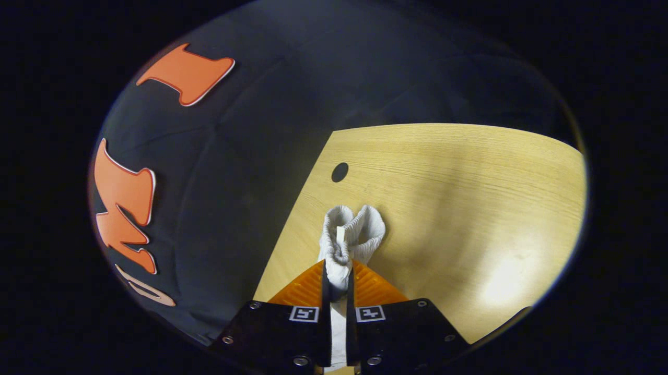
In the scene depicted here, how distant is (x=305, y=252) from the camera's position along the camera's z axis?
0.293 meters

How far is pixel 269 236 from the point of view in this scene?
44.5 cm

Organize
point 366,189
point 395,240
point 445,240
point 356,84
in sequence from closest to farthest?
1. point 445,240
2. point 395,240
3. point 366,189
4. point 356,84

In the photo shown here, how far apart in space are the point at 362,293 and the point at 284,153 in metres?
0.390

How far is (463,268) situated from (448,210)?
7.1 centimetres

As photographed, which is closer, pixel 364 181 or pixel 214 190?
pixel 364 181

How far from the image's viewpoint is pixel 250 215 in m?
0.395

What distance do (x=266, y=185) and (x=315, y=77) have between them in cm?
35.9

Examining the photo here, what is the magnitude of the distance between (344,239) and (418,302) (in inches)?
3.48

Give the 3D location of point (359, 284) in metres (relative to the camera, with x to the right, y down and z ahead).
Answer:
(0.016, 0.070, 0.088)

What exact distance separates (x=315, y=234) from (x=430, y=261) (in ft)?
0.703

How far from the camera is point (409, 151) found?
224 millimetres

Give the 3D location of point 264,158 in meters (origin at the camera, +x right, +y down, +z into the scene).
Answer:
(-0.169, -0.081, 0.373)

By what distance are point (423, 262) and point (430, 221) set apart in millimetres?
50

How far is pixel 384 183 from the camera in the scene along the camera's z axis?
23.2 centimetres

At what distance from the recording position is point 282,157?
40.1 centimetres

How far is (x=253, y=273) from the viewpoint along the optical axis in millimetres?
441

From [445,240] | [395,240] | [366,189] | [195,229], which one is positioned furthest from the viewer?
[195,229]

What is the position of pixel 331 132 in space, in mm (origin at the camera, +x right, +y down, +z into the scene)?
(-6, -183, 466)

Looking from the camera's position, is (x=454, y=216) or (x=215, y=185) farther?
(x=215, y=185)

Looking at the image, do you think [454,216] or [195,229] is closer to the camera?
[454,216]

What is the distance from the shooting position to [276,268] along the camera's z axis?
1.160 ft

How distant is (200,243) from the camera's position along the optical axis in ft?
1.045
